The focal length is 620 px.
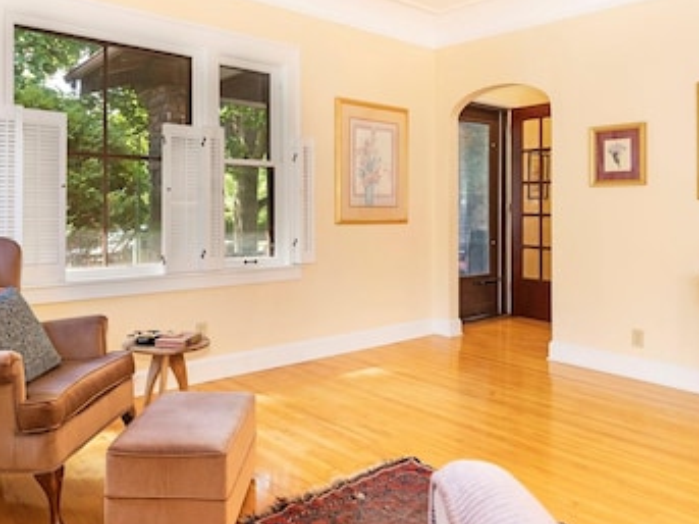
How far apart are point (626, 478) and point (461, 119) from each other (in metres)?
4.09

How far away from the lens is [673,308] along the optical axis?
4.21 m

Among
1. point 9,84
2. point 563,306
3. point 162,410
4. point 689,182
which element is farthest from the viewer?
point 563,306

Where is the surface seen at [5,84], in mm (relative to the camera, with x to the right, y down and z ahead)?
(-1822, -936, 3079)

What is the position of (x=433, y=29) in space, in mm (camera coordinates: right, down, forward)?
(736, -2070, 5324)

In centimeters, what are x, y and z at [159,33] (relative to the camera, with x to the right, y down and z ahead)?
(-120, -144, 370)

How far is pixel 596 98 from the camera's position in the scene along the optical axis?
175 inches

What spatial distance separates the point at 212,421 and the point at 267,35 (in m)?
2.97

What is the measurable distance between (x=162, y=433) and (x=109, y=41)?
8.16 feet

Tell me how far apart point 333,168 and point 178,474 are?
10.1 ft

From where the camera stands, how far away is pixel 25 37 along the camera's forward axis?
3.22m

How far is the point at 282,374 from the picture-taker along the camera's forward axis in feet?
14.1

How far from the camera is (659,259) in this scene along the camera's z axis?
4249 millimetres

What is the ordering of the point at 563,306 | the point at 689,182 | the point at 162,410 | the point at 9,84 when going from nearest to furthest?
the point at 162,410 < the point at 9,84 < the point at 689,182 < the point at 563,306

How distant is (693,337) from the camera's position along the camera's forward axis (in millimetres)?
4125

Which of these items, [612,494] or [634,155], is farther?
[634,155]

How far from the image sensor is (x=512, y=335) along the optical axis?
579cm

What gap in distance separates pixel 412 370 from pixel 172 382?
1.66m

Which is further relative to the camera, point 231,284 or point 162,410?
point 231,284

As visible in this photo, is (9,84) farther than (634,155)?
No

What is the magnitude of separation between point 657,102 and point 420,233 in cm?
216

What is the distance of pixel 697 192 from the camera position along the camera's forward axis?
13.2ft

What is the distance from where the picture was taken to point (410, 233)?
17.9 feet
